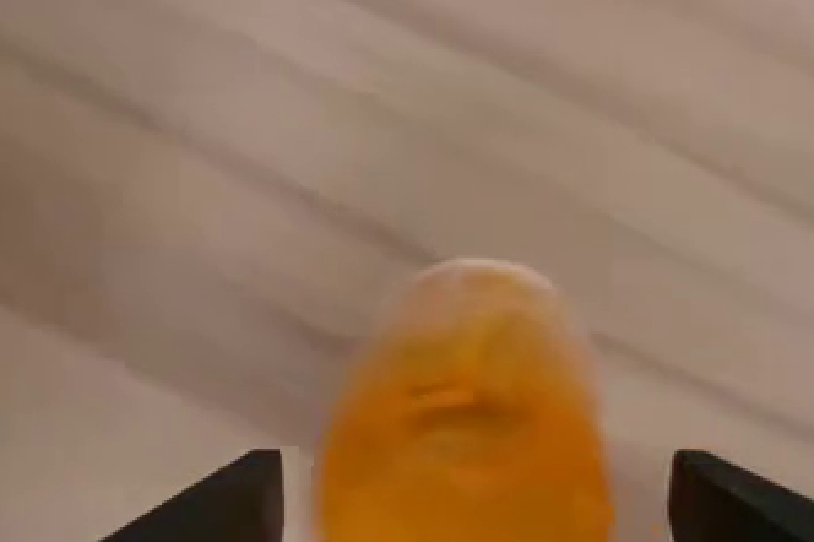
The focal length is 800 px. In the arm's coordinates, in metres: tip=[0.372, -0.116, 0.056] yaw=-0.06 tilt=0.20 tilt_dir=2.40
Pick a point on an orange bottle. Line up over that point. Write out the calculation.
Orange bottle: at (462, 447)
Spot straight below the gripper: (486, 480)
Offset right in the image ≈ -0.002 m
Offset up in the image ≈ 0.009 m
Image right, in the arm's axes = (cos(yaw), sin(yaw)) = (cos(-0.06), sin(-0.06)) = (0.998, -0.060)
Image up, in the arm's axes = (-sin(yaw), cos(yaw)) = (0.060, 0.998)
Move = offset right * image right + offset up * image up = -0.002 * (0.998, -0.060) + 0.009 * (0.060, 0.998) = (-0.001, 0.009) m
Goal = tip + move = (0.372, -0.116) + (-0.001, 0.009) = (0.371, -0.107) m
Length of the move = sqrt((-0.001)^2 + 0.009^2) = 0.009 m
Already lined up (within 0.02 m)? 0.009 < 0.02, so yes
